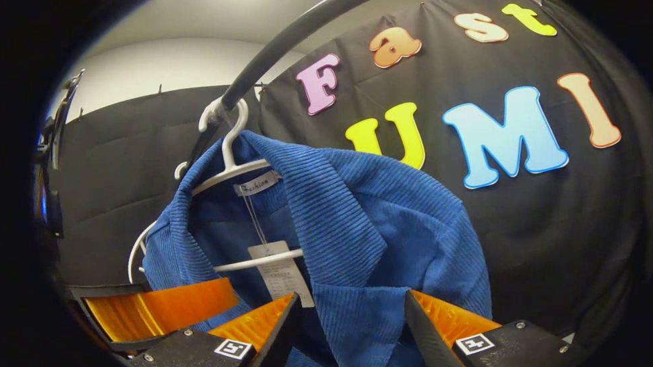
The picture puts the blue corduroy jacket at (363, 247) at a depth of 6 in.
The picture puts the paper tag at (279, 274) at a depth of 8 in.
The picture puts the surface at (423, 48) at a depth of 24 in.
